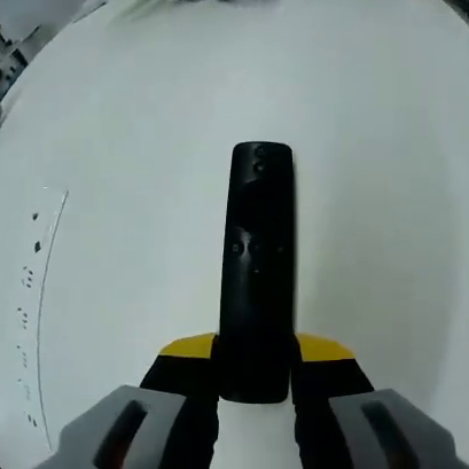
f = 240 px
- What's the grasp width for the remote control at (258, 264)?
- 3.7 cm
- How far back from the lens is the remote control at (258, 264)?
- 11.9 cm
